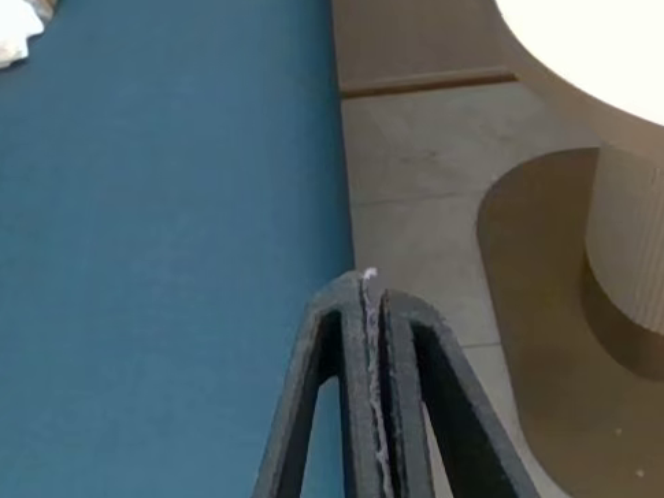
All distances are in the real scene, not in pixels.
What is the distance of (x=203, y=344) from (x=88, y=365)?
0.095 meters

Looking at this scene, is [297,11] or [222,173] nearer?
[222,173]

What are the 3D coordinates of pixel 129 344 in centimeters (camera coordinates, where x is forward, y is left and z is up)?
(71.4, 16.7, -7.8)

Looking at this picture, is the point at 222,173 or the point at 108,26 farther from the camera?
the point at 108,26

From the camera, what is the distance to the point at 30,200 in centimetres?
86.4

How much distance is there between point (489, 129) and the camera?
5.347 ft

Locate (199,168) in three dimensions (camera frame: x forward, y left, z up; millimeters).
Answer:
(871, 131, 76)

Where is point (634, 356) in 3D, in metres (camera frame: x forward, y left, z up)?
(1.202, -0.403, -0.146)

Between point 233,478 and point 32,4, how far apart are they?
29.76 inches

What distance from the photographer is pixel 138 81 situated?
39.28 inches

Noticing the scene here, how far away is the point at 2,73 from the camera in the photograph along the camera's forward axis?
104.8 centimetres

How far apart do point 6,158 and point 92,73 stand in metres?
0.160

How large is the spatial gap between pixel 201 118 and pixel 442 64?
0.866m

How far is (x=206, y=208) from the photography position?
0.829m

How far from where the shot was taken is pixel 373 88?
1.741 metres

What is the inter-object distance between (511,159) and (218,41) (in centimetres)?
68.4

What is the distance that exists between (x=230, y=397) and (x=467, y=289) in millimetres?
744

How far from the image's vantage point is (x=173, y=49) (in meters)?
1.037

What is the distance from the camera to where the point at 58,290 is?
76.8 cm

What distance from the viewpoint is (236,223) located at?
0.809 meters
